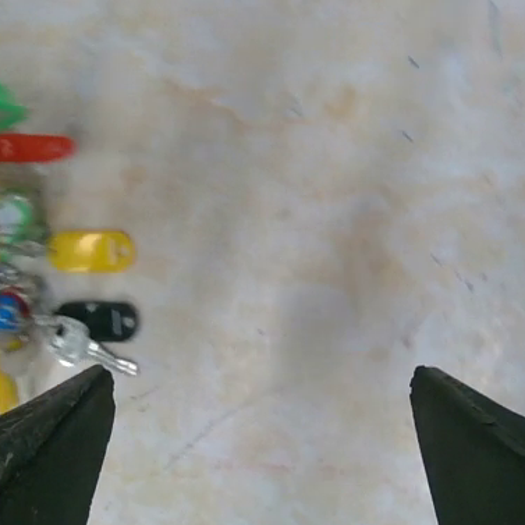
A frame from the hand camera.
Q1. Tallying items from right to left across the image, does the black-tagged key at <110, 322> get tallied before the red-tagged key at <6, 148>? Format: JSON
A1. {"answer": "yes"}

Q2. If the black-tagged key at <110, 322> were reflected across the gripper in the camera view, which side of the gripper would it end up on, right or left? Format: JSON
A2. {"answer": "right"}

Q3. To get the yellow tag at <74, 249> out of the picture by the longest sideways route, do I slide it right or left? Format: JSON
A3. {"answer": "right"}

